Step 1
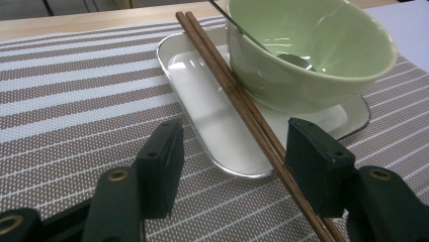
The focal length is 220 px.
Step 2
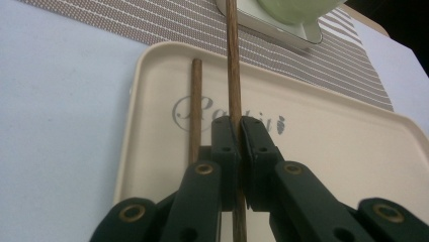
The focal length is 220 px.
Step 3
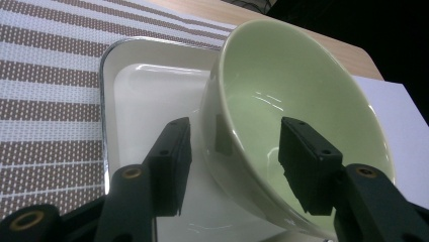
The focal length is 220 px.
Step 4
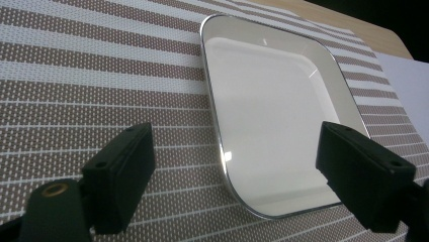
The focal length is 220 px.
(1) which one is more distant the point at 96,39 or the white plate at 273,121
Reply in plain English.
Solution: Comparing the point at 96,39 with the white plate at 273,121, the object at greater depth is the white plate at 273,121.
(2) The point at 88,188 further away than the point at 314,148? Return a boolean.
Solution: False
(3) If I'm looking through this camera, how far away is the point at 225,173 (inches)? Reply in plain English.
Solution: The point at 225,173 is at a depth of 4.8 in.
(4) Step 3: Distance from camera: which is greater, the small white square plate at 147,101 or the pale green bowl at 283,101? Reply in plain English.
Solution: Of the small white square plate at 147,101 and the pale green bowl at 283,101, the one with the larger depth is the pale green bowl.
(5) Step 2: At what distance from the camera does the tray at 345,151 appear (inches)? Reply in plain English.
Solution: From the lens, the tray at 345,151 is about 8.7 in away.
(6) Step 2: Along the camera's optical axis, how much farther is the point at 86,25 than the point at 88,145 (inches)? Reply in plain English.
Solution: The front-to-back separation from the point at 88,145 back to the point at 86,25 is 1.3 in.
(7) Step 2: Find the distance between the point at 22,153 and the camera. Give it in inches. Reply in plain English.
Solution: The point at 22,153 sits 4.2 in from the camera.
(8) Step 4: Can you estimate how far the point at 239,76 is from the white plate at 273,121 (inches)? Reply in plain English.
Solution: A straight line from the white plate at 273,121 to the point at 239,76 would be 1.8 in long.
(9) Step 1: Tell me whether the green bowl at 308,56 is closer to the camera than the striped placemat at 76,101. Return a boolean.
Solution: False
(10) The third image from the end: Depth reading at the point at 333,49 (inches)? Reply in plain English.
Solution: The point at 333,49 is at a depth of 12.7 in.
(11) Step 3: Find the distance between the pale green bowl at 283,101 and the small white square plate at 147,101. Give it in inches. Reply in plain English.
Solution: The Euclidean distance from the pale green bowl at 283,101 to the small white square plate at 147,101 measures 3.9 in.
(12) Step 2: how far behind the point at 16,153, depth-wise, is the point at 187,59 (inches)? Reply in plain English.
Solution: Compared with the point at 16,153, the point at 187,59 is farther from the lens by 2.7 in.
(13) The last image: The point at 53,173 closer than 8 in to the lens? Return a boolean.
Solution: True
